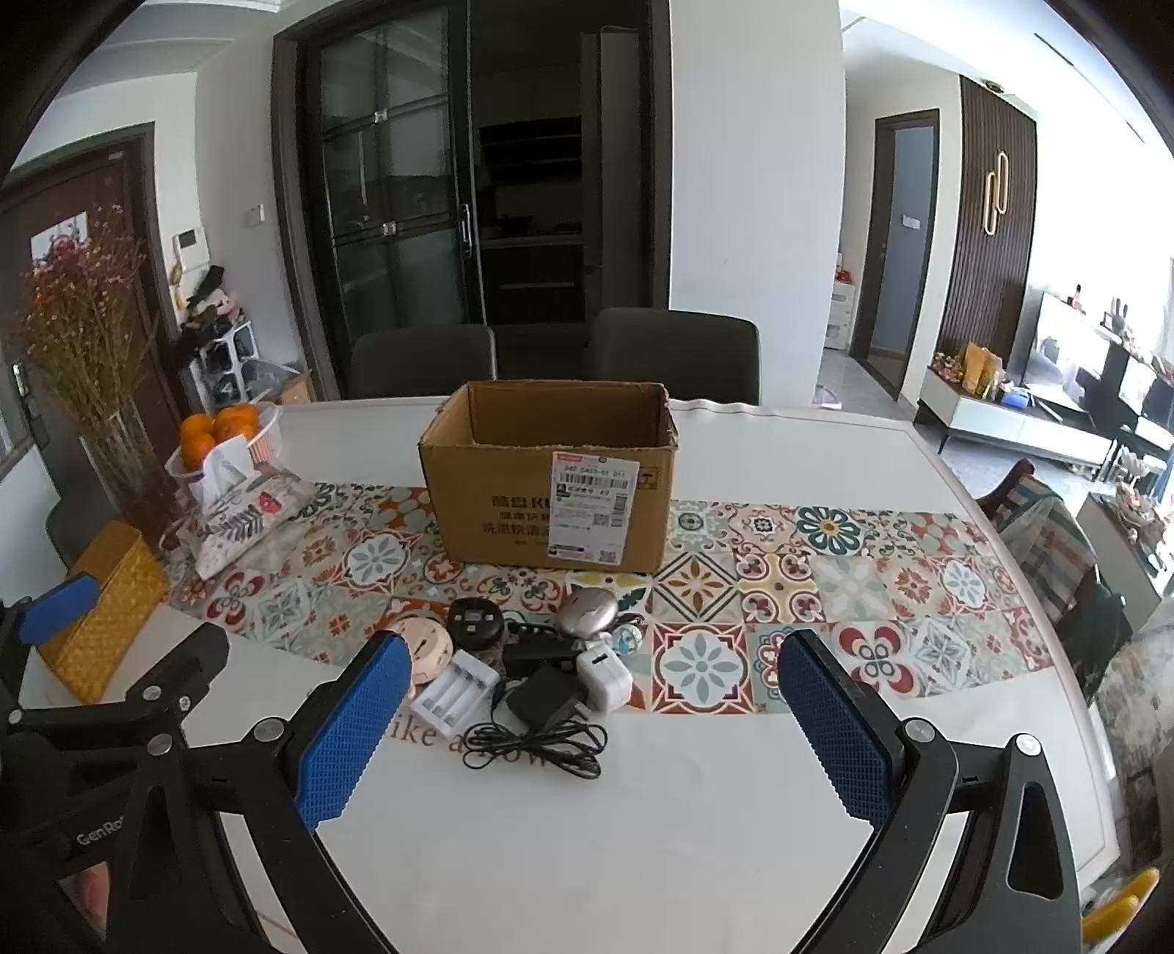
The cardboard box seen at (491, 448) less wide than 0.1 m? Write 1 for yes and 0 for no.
0
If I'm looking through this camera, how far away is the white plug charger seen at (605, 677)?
The camera is 0.333 m from the white plug charger seen at (605, 677).
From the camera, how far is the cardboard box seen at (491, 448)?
0.387 m.
